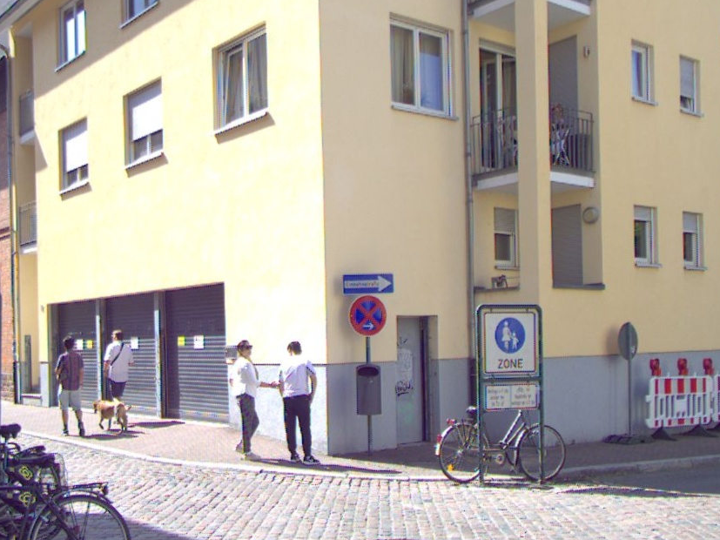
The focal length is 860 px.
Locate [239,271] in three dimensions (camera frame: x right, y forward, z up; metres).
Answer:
(-2.01, 14.11, -0.01)

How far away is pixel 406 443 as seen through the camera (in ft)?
42.7

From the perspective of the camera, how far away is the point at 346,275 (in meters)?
12.8

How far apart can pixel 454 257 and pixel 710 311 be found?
19.7 ft

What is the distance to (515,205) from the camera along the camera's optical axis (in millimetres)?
14309

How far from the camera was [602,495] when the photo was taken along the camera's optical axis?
9337 mm

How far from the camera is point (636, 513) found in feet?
27.4

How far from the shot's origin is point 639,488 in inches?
387

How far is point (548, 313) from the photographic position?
46.9ft

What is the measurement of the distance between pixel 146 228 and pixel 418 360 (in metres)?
5.83

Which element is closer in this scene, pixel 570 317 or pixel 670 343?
pixel 570 317

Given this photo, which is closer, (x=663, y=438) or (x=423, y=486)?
(x=423, y=486)

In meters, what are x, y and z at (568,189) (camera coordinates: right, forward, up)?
(3.45, 15.72, 1.29)

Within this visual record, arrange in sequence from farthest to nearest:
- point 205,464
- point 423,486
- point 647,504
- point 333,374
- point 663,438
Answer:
1. point 663,438
2. point 333,374
3. point 205,464
4. point 423,486
5. point 647,504

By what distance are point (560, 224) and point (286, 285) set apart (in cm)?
533

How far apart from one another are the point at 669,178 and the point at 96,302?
11567mm

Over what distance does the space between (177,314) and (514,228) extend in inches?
254

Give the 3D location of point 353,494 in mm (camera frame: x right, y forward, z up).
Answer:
(-73, 9205, -2313)

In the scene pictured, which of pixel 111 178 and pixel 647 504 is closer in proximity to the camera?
pixel 647 504

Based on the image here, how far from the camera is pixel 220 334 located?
566 inches

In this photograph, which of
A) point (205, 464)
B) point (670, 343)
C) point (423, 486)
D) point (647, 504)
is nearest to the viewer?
point (647, 504)

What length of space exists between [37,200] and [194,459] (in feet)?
36.6

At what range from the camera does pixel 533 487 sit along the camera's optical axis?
9.98 m
